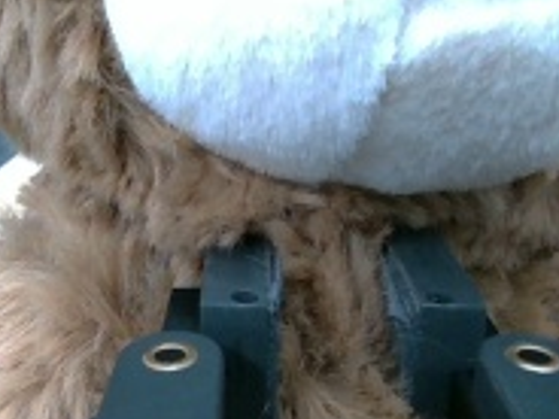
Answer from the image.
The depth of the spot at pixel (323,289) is 0.095m.
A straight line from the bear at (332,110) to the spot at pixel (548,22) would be 0.029m long.
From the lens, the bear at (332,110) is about 0.087m away.
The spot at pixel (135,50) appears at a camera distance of 0.089m.
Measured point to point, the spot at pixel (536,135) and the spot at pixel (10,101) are 0.078m apart.
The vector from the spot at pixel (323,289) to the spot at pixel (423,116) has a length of 0.028m.
